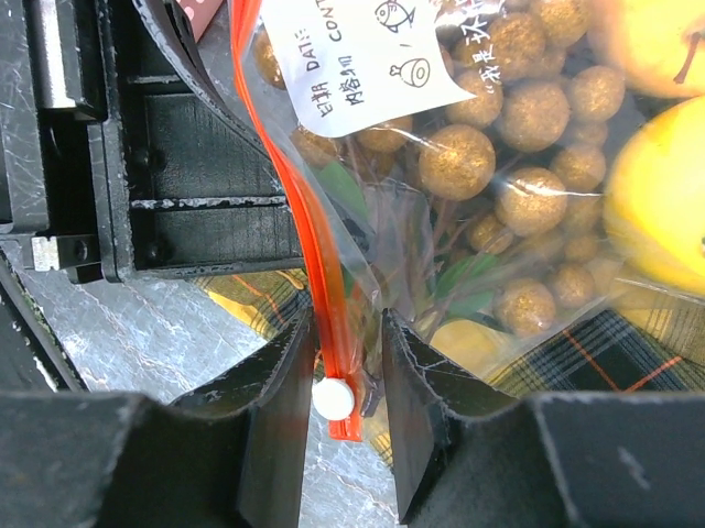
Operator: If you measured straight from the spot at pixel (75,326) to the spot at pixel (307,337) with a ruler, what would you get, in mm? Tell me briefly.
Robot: approx 257 mm
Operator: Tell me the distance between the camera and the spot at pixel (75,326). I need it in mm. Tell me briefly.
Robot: Depth: 300 mm.
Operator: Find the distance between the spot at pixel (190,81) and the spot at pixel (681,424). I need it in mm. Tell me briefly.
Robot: It comes to 141 mm.
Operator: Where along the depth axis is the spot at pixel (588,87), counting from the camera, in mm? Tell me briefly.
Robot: Close to 151 mm.
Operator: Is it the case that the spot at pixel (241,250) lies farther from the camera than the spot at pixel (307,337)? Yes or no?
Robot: yes
